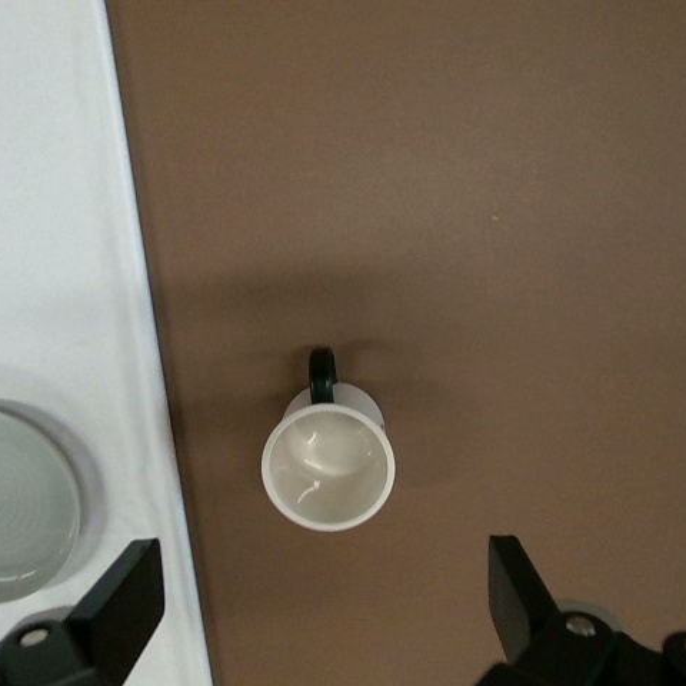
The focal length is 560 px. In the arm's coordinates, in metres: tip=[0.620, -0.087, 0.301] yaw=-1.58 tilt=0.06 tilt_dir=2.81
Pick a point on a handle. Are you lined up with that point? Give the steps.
Handle: at (322, 365)
Going straight down, the gripper lands at: (352, 353)
Gap right in the image ~ -0.023 m
Gap up in the image ~ -0.001 m
Image right, in the arm's axes = (cos(yaw), sin(yaw)) = (cos(-1.58), sin(-1.58)) = (-0.009, -1.000)
Image up, in the arm's axes = (-sin(yaw), cos(yaw)) = (1.000, -0.009)
Move = gap right * image right + gap up * image up = -0.023 * (-0.009, -1.000) + (-0.001) * (1.000, -0.009) = (-0.001, 0.023) m
Target = tip + move = (0.620, -0.087) + (-0.001, 0.023) = (0.619, -0.064) m
Length of the move = sqrt((-0.001)**2 + 0.023**2) = 0.023 m
Lined up (within 0.02 m)? 0.023 >= 0.02, so no
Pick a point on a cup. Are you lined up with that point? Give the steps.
Cup: at (327, 453)
Going straight down, the gripper lands at: (352, 353)
Gap right in the image ~ -0.023 m
Gap up in the image ~ -0.088 m
Image right, in the arm's axes = (cos(yaw), sin(yaw)) = (cos(-1.58), sin(-1.58)) = (-0.009, -1.000)
Image up, in the arm's axes = (-sin(yaw), cos(yaw)) = (1.000, -0.009)
Move = gap right * image right + gap up * image up = -0.023 * (-0.009, -1.000) + (-0.088) * (1.000, -0.009) = (-0.088, 0.024) m
Target = tip + move = (0.620, -0.087) + (-0.088, 0.024) = (0.532, -0.063) m
Length of the move = sqrt((-0.088)**2 + 0.024**2) = 0.091 m
Lined up (within 0.02 m)? 0.091 >= 0.02, so no
